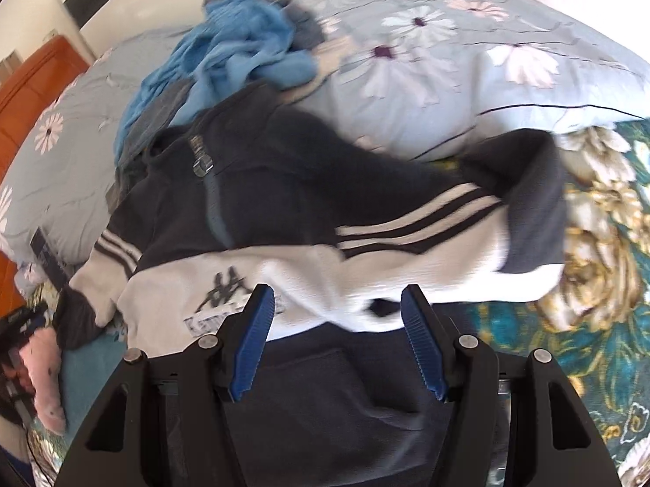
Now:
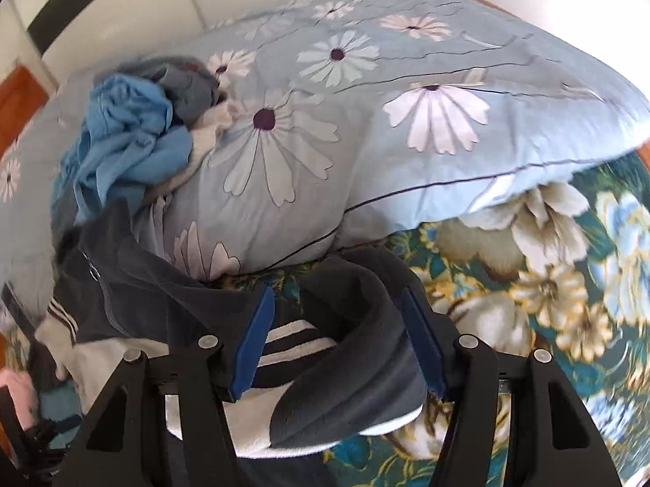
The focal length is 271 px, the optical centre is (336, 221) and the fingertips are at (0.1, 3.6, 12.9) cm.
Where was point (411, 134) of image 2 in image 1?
[510, 72]
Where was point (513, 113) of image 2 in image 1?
[574, 70]
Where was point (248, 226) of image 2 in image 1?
[395, 121]
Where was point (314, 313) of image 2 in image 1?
[477, 179]
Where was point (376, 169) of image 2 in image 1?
[493, 90]
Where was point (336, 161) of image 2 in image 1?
[462, 82]
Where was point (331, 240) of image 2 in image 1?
[467, 137]
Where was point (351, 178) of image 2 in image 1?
[477, 93]
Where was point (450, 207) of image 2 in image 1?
[543, 124]
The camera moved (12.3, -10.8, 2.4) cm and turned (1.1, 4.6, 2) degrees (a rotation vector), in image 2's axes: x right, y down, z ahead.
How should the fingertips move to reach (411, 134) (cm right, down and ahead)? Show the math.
Match in image 1: (510, 72)
Lens distortion: too large to triangulate
Depth by eye ≈ 24.7 cm
Right of the camera ≈ 7.4 cm
Down from the camera ≈ -8.5 cm
From the fingertips = (right, down, depth) − fingertips = (7.4, -8.5, 24.7) − (0.1, 3.6, 12.9) = (7.3, -12.1, 11.8) cm
Is that point where the fingertips would close? no
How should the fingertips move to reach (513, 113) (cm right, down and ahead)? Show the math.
Match in image 1: (574, 70)
Lens distortion: too large to triangulate
Depth by eye ≈ 22.6 cm
Right of the camera ≈ 19.0 cm
Down from the camera ≈ -11.5 cm
From the fingertips = (right, down, depth) − fingertips = (19.0, -11.5, 22.6) − (0.1, 3.6, 12.9) = (18.9, -15.1, 9.7) cm
Is that point where the fingertips would close? no
